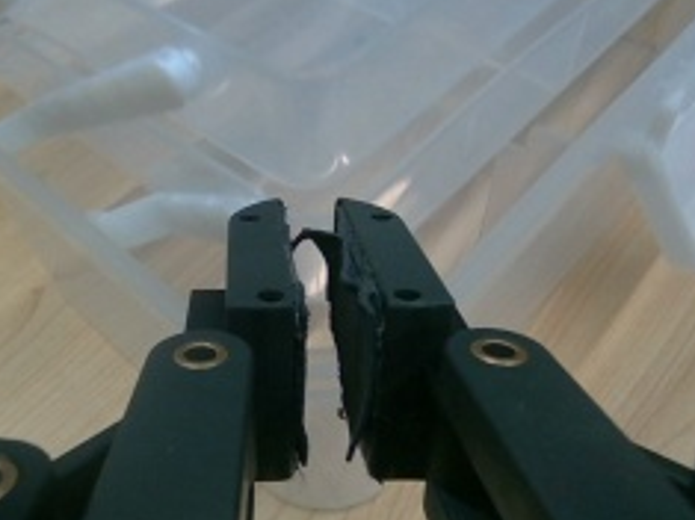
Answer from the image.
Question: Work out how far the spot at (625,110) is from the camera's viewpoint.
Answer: 7.1 inches

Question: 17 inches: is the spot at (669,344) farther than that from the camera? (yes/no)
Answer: no

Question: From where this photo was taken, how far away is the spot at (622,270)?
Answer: 10.6 inches

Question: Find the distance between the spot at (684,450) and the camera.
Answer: 8.8 inches

